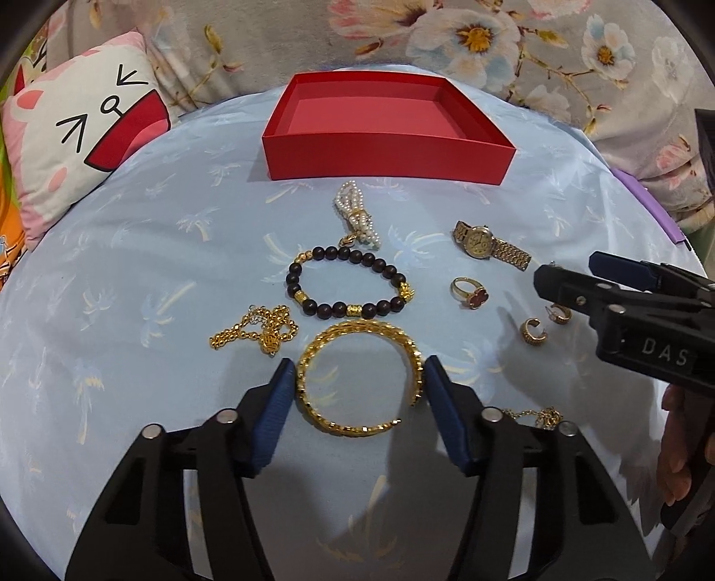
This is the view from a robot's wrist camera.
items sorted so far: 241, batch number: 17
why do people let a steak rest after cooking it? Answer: resting helps the meat hold on to its juices when you cut it.
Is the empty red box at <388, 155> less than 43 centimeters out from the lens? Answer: Yes
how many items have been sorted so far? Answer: 241 items
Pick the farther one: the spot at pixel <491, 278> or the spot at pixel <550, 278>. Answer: Measured from the camera, the farther of the spot at pixel <491, 278> and the spot at pixel <550, 278> is the spot at pixel <491, 278>.
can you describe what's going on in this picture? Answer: a bunch of jewelry is spread out on a light blue patterned sheet, with an open container and a cushion further back. black gripper jaws reach in from the bottom around a gold bangle. another black gripper, held by a hand, comes in from the right.
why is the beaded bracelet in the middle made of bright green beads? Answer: it isn't, its beads are mostly dark brown or black with some gold ones.
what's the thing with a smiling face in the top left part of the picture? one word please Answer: pillow
